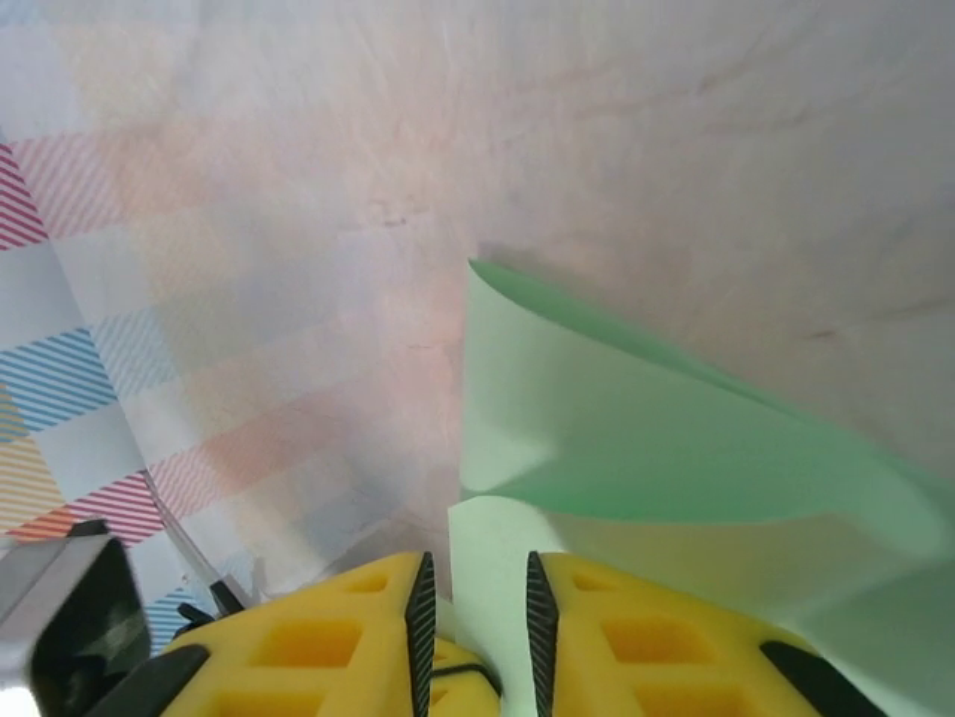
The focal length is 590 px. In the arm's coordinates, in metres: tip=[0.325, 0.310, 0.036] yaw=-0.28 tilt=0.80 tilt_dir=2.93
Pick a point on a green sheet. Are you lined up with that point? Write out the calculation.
Green sheet: at (615, 451)
Spot straight below the gripper: (578, 502)
Gap right in the picture ~ 0.006 m
Gap up in the picture ~ 0.015 m
Picture right, in the arm's axes = (cos(yaw), sin(yaw)) = (cos(-0.28), sin(-0.28)) = (0.961, -0.276)
Picture up, in the arm's axes = (-sin(yaw), cos(yaw)) = (0.276, 0.961)
Move = gap right * picture right + gap up * picture up = 0.006 * (0.961, -0.276) + 0.015 * (0.276, 0.961) = (0.010, 0.013) m
New position = tip + move = (0.325, 0.310) + (0.010, 0.013) = (0.335, 0.323) m
Distance to move = sqrt(0.010**2 + 0.013**2) = 0.016 m
Lined up (within 0.02 m)? 0.016 < 0.02, so yes
